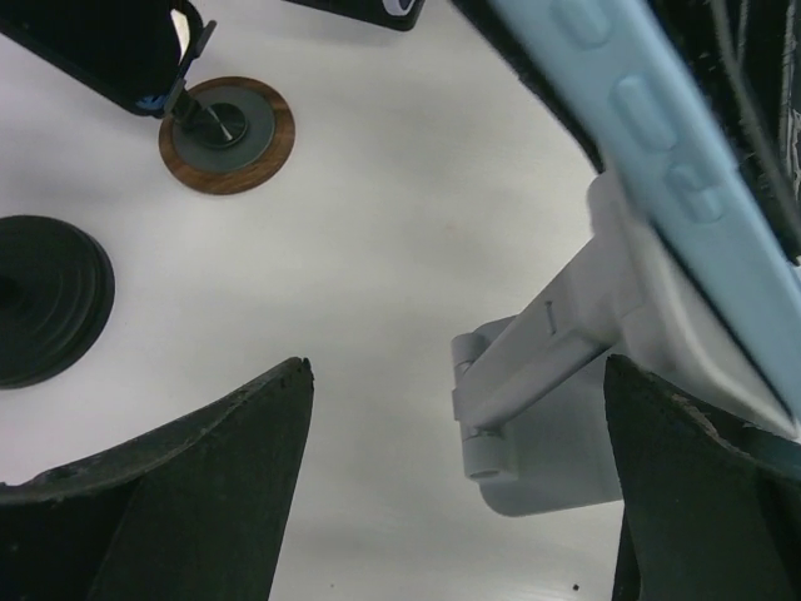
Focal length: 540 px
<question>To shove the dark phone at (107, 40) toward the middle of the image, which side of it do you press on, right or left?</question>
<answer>left</answer>
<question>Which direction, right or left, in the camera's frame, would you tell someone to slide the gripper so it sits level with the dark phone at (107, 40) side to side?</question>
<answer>left</answer>
